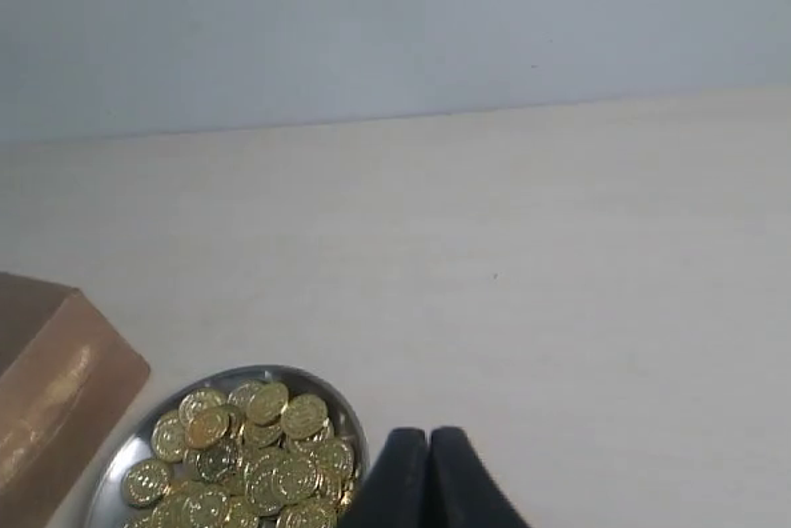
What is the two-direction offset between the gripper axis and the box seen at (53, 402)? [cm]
The gripper should go 25.2 centimeters to the left and 15.9 centimeters down.
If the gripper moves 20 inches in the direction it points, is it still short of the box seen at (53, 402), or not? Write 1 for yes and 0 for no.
0
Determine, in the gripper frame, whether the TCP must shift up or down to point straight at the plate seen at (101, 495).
Move the gripper down.
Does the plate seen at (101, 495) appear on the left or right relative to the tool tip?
Confirmed: left.
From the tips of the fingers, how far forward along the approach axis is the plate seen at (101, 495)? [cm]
The plate seen at (101, 495): 28.3 centimeters.
